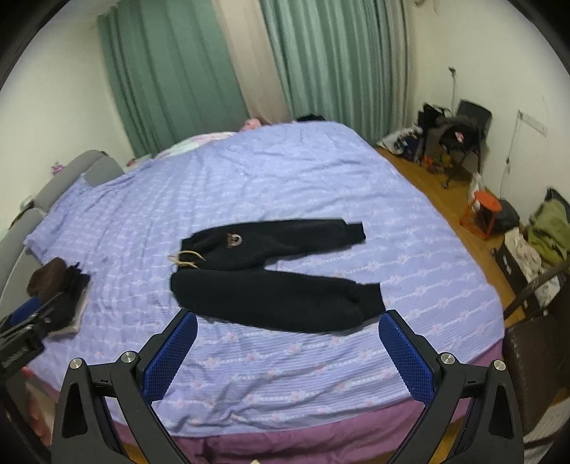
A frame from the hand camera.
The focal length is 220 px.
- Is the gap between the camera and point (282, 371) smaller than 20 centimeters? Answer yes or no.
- No
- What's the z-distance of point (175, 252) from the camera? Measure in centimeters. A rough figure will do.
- Approximately 62 centimeters
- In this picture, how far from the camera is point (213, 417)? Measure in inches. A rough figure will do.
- Approximately 12 inches
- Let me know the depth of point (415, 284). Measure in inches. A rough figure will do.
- Approximately 18 inches
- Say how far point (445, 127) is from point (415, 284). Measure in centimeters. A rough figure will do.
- Approximately 182 centimeters
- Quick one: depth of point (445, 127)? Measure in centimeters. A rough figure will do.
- Approximately 137 centimeters
